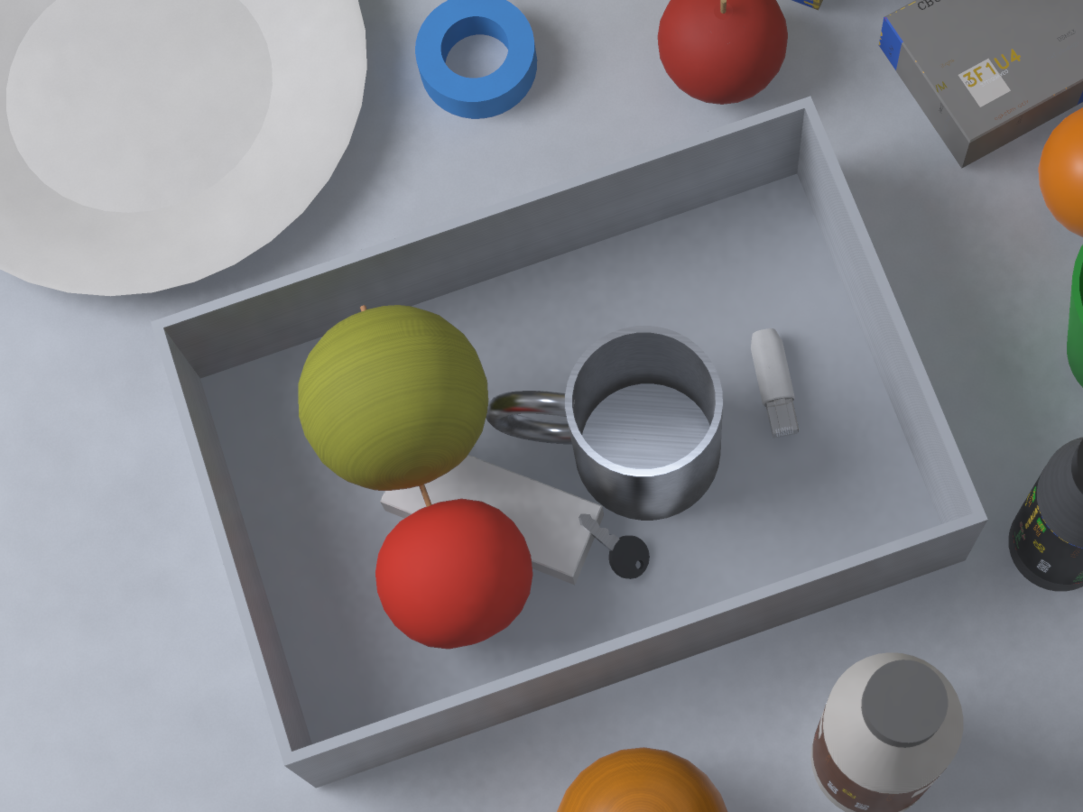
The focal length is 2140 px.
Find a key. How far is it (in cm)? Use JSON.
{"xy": [619, 549], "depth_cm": 93.3}
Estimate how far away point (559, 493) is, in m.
0.936
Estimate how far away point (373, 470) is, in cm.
87.0
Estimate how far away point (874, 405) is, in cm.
95.6
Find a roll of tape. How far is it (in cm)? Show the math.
Pixel: (490, 87)
Opposite edges: (416, 59), (536, 59)
Size in the image = 536 - 416 = 120 px
Physical size: about 5.6 cm
Distance from the camera = focal length * physical size / size in the image = 2140 * 5.6 / 120 = 99.9 cm
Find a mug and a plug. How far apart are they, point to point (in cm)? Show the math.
Mug: at (631, 420), depth: about 95.8 cm
Plug: at (774, 382), depth: about 95.0 cm
Offset in the image plane: about 6.6 cm
Depth offset = 95.8 - 95.0 = 0.8 cm
Distance = sqrt(offset in the image plane^2 + depth offset^2) = sqrt(6.6^2 + 0.8^2) = 6.6 cm
